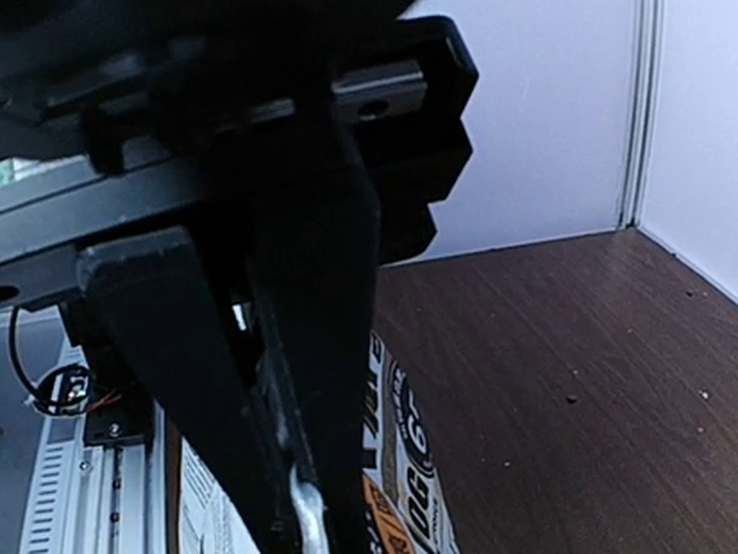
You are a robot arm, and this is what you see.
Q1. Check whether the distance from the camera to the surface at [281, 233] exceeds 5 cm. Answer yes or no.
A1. Yes.

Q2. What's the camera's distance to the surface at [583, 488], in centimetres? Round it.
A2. 46 cm.

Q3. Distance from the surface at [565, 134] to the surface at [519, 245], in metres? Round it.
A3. 0.18 m.

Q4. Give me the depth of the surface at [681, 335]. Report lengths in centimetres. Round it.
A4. 64 cm.

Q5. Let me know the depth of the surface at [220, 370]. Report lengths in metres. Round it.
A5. 0.09 m.

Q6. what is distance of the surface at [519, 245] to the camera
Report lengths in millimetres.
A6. 845 mm.

